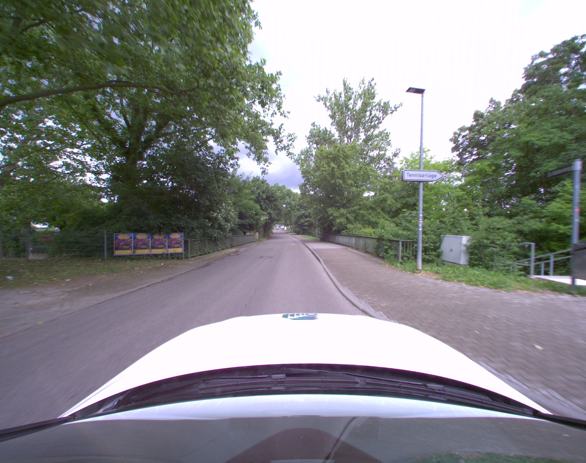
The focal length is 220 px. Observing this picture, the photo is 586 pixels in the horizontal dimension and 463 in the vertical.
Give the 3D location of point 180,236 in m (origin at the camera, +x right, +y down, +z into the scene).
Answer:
(-5.94, 0.32, 11.23)

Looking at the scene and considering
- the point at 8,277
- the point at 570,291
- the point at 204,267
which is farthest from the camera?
the point at 204,267

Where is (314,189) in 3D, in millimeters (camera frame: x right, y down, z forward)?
(2079, -4862, 26611)

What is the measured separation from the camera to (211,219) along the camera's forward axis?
544 inches

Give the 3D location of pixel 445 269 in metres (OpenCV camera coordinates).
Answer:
(4.79, 1.25, 7.08)

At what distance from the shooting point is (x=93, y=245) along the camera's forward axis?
1043cm

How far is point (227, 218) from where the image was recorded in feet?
49.3

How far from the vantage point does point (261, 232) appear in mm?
38108

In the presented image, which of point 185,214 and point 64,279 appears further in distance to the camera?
point 185,214

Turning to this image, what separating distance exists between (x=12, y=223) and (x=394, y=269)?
17.7 metres

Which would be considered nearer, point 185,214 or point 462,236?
point 462,236

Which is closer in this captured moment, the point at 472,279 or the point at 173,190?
the point at 472,279

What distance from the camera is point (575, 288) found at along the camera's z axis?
15.4 feet

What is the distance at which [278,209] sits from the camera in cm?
4181

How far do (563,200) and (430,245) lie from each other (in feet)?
22.0

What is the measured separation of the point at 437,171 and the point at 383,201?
16.0 meters

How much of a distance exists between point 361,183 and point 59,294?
27021mm

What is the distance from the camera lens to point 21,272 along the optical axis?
6.99 meters

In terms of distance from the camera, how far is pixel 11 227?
10341mm

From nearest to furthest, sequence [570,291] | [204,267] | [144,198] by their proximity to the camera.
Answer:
[570,291]
[204,267]
[144,198]

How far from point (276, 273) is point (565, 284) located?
7471 millimetres

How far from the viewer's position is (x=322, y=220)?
25.6 m

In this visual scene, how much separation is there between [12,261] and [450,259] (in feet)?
58.3
